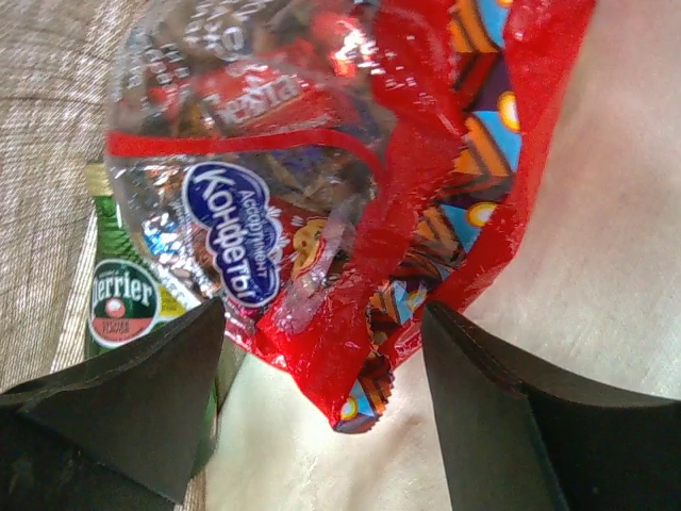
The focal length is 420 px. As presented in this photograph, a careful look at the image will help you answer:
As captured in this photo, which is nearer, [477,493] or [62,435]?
[62,435]

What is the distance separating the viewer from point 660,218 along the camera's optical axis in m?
0.187

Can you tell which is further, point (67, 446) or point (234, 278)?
point (234, 278)

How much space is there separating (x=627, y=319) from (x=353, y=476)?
160mm

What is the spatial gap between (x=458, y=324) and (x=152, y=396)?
0.079m

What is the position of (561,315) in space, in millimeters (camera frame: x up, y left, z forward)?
(-27, -105, 200)

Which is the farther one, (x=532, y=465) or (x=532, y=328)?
(x=532, y=328)

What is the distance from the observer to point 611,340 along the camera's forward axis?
194 millimetres

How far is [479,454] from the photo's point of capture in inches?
3.60

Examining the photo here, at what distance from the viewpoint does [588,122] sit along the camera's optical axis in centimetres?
19.0

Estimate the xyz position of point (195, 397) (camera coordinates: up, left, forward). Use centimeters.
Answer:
(-3.9, 4.2, 11.8)

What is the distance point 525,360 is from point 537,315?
12.5 centimetres

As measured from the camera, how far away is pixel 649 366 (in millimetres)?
189

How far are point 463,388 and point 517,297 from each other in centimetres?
11.8

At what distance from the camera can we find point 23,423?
0.178 feet

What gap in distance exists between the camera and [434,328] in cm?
13.0

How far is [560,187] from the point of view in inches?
7.75

